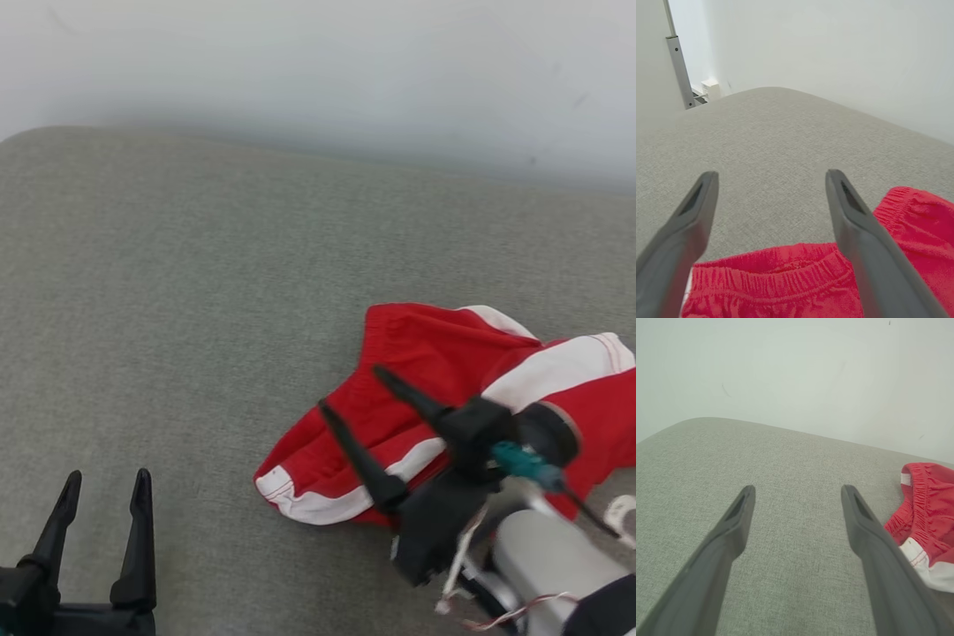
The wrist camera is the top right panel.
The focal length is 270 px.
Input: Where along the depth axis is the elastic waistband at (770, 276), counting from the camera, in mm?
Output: 168 mm
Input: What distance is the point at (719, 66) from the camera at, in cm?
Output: 104.8 cm
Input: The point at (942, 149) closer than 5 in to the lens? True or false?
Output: false
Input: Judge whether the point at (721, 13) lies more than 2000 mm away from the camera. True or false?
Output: false
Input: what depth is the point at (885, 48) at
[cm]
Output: 54.3 cm
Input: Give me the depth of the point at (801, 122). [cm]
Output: 40.5 cm
